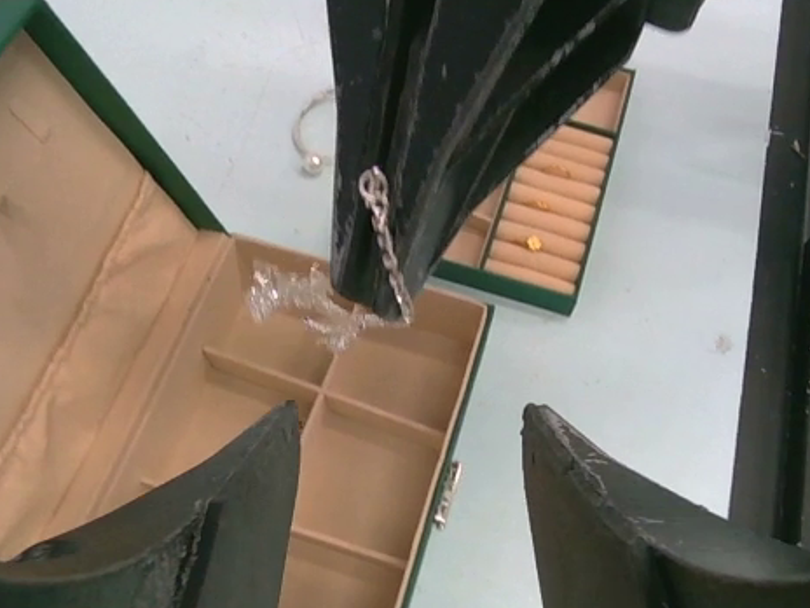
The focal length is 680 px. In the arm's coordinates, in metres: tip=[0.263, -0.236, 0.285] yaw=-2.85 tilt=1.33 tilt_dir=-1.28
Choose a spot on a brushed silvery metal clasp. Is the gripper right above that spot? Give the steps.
Brushed silvery metal clasp: pixel (451, 483)
Where the gripper would land: (417, 556)
Offset right in the picture ≈ 0.018 m
Offset up in the picture ≈ 0.040 m
Picture right, in the arm's axes = (cos(yaw), sin(yaw)) = (cos(-2.85), sin(-2.85)) = (-0.958, -0.287)
Picture up, in the arm's axes = (-sin(yaw), cos(yaw)) = (0.287, -0.958)
Move = offset right × picture right + offset up × picture up = 0.018 × (-0.958, -0.287) + 0.040 × (0.287, -0.958) = (-0.006, -0.043) m
New position = tip + move = (0.263, -0.236) + (-0.006, -0.043) = (0.257, -0.279) m
Length of the move = √((-0.006)² + (-0.043)²) = 0.043 m
Lined up (within 0.02 m)? 0.043 ≥ 0.02, so no
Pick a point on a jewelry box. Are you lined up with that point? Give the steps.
Jewelry box: pixel (63, 348)
Where the gripper would land: (417, 556)
Offset right in the picture ≈ -0.178 m
Offset up in the picture ≈ 0.096 m
Picture right, in the arm's axes = (cos(yaw), sin(yaw)) = (cos(-2.85), sin(-2.85)) = (-0.958, -0.287)
Picture up, in the arm's axes = (-sin(yaw), cos(yaw)) = (0.287, -0.958)
Move = offset right × picture right + offset up × picture up = -0.178 × (-0.958, -0.287) + 0.096 × (0.287, -0.958) = (0.198, -0.041) m
New position = tip + move = (0.263, -0.236) + (0.198, -0.041) = (0.461, -0.277) m
Length of the move = √(0.198² + (-0.041)²) = 0.202 m
Lined up (within 0.02 m)? 0.202 ≥ 0.02, so no
